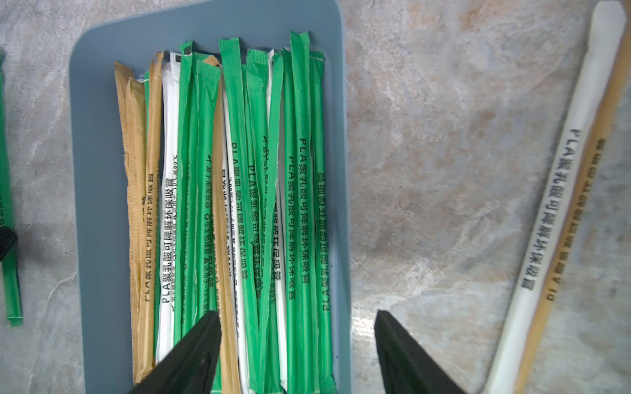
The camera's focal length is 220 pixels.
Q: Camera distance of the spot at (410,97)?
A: 14.7 centimetres.
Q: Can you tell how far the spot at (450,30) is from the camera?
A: 14.2 centimetres.
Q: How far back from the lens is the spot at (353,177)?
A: 15.6 centimetres.
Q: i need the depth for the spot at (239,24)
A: 14.7 centimetres.
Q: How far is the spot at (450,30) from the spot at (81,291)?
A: 29.8 centimetres.
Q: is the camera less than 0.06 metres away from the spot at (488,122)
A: No.
